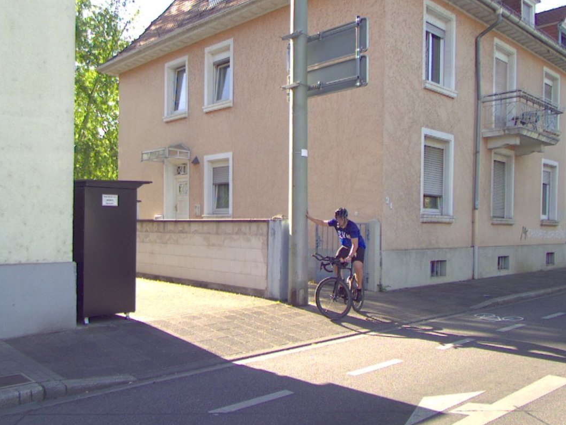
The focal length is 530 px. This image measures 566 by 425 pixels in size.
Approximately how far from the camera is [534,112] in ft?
54.4

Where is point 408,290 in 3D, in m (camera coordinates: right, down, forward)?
(2.72, 1.68, 12.32)

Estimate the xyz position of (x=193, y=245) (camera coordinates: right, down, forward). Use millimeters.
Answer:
(-2001, 703, 11723)

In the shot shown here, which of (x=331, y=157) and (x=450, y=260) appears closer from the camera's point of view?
(x=331, y=157)

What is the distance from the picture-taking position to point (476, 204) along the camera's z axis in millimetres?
16091

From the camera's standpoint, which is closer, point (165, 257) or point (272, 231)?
point (272, 231)

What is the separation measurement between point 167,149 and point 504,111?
32.4 feet

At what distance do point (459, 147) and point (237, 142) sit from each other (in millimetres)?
6093

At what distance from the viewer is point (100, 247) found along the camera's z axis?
23.8ft

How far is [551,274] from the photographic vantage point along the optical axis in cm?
1743

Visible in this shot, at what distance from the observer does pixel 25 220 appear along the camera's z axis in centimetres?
642

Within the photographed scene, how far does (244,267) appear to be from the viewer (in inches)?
418

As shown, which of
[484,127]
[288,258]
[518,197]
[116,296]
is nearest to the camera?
[116,296]

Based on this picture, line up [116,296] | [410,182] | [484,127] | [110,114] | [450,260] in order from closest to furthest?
1. [116,296]
2. [410,182]
3. [450,260]
4. [484,127]
5. [110,114]

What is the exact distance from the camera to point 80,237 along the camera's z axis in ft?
23.6

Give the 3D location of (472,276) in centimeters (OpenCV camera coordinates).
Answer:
(519, 174, 1575)

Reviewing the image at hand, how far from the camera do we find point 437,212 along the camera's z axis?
557 inches

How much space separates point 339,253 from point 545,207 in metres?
13.6

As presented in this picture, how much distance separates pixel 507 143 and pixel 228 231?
1072 cm

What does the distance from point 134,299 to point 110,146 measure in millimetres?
22096

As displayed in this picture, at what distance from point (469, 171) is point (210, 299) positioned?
366 inches

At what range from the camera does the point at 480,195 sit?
15972 mm

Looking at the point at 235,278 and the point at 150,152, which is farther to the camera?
the point at 150,152
